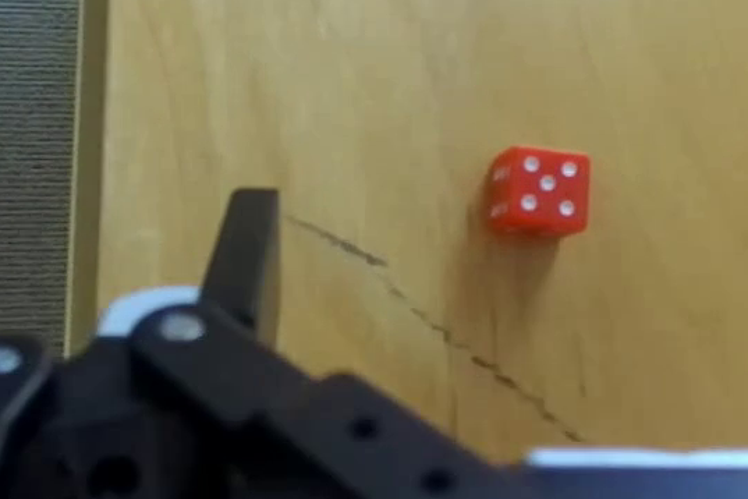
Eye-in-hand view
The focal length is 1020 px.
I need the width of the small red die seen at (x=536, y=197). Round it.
Something like 0.02 meters.

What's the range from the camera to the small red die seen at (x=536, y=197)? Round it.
About 0.20 meters from the camera.

